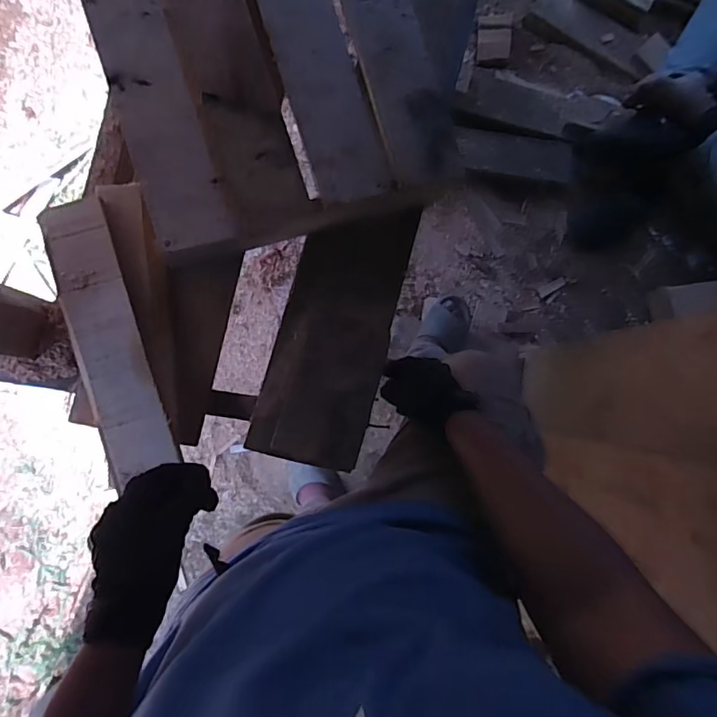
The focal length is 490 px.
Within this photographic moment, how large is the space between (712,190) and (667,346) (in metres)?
0.975

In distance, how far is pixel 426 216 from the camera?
145.4cm

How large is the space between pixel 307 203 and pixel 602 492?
0.668 metres

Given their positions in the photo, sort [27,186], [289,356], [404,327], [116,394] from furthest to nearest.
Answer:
[27,186] → [404,327] → [289,356] → [116,394]

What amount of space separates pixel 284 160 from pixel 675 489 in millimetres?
683

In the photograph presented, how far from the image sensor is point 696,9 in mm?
1465

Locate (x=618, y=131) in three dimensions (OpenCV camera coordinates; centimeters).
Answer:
(75.6, -65.8, 142.6)

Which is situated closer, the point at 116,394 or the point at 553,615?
the point at 553,615

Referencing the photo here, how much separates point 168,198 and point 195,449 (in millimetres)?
1044

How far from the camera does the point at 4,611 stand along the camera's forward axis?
1507 millimetres

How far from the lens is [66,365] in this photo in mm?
668

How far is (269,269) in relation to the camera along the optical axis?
1336 mm

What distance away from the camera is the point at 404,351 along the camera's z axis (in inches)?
52.26

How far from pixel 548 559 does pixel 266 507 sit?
3.904 feet

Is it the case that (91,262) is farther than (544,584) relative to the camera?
Yes

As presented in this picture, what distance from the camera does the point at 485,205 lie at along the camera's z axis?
147.8 cm

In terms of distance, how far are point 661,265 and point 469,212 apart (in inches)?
24.33

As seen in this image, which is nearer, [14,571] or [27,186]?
[14,571]

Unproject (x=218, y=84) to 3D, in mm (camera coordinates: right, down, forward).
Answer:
(-173, -340, 609)

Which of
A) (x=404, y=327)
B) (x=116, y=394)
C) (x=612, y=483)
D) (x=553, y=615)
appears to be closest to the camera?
(x=553, y=615)

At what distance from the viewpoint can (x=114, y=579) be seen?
1.402 ft

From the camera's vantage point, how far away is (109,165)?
0.699 m

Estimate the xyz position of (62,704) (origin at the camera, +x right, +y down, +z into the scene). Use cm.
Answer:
(-23.0, 26.9, 38.1)
